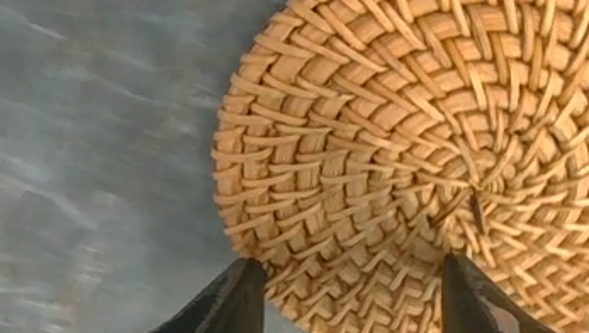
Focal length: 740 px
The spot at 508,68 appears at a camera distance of thirteen centimetres.
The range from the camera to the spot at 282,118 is thirteen centimetres.
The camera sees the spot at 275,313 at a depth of sixteen centimetres.
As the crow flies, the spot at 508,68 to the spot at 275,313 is eight centimetres.
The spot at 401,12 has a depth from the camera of twelve centimetres.
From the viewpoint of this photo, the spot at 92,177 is fifteen centimetres away.
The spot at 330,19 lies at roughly thirteen centimetres from the camera.
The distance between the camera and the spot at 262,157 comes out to fourteen centimetres.
